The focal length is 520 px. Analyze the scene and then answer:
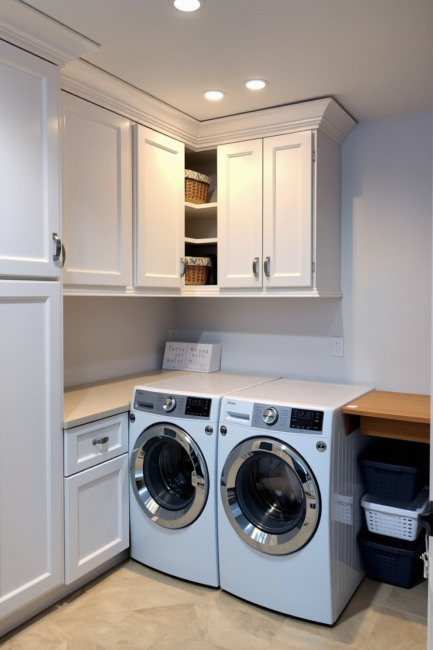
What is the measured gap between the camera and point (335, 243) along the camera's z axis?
9.48 ft

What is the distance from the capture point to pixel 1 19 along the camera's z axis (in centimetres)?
176

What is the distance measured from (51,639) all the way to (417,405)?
6.17 ft

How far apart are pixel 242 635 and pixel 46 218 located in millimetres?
1857

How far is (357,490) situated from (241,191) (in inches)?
65.4

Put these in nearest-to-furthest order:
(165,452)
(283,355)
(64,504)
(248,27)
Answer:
(248,27)
(64,504)
(165,452)
(283,355)

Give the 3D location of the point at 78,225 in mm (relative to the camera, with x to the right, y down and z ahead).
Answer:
(-619, -447, 2309)

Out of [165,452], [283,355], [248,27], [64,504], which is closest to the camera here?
[248,27]

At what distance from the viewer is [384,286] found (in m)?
2.84

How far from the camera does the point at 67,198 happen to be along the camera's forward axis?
7.37ft

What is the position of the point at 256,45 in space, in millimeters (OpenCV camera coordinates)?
(156, -1089, 2010)

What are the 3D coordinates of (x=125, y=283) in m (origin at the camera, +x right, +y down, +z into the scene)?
(-0.46, -0.21, 2.60)

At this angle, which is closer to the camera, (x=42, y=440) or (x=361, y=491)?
(x=42, y=440)

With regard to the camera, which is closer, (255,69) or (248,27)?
(248,27)

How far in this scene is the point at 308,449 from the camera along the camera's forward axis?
6.95ft

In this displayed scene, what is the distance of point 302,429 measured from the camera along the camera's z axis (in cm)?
213

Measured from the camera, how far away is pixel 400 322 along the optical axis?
280cm

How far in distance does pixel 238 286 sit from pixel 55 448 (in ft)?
4.30

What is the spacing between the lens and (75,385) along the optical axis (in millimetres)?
2838

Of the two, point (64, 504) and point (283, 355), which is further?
point (283, 355)

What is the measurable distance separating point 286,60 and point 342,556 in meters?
2.12

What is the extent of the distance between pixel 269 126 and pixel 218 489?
1852mm

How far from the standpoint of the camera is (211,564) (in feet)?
7.85
